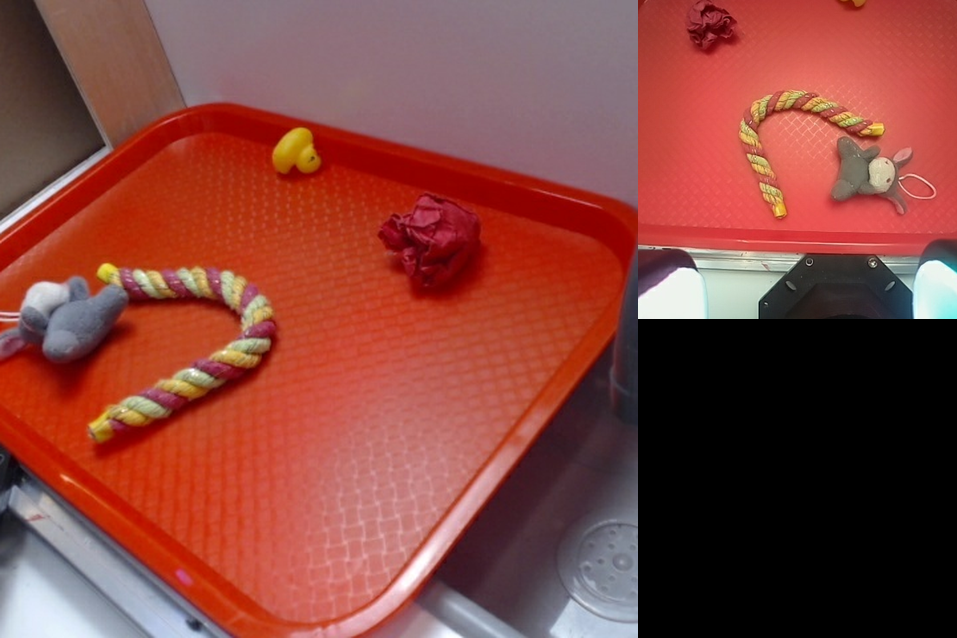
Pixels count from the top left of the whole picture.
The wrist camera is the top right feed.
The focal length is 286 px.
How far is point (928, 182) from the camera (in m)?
0.287
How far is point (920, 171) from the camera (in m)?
0.288
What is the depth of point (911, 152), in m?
0.285
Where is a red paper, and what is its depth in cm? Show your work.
Position in the image: (709, 24)
Endpoints: (692, 41), (723, 9)
Span in pixels = sqrt((723 - 692)^2 + (41 - 9)^2) = 45 px
Actual span: about 4.7 cm
Depth = focal length * actual span / span in pixels = 286 * 4.7 / 45 = 29.9 cm
